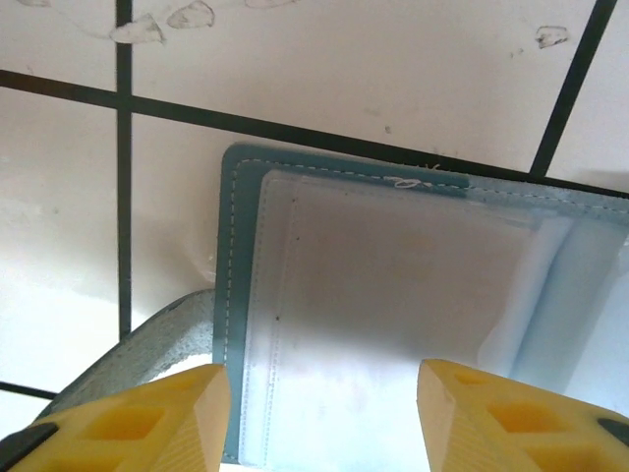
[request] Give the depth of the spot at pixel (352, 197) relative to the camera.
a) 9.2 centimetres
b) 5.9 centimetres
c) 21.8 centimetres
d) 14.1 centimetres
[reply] a
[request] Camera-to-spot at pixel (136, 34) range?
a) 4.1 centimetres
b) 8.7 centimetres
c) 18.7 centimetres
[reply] b
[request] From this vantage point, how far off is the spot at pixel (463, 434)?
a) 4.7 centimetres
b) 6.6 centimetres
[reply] b
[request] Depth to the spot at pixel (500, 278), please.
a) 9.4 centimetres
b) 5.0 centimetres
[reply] a
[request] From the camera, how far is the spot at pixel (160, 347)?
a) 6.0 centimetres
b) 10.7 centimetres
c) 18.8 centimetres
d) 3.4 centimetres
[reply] b
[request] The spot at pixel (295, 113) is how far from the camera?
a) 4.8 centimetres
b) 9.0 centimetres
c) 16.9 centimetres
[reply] b
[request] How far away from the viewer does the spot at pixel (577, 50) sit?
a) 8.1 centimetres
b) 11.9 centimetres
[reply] a
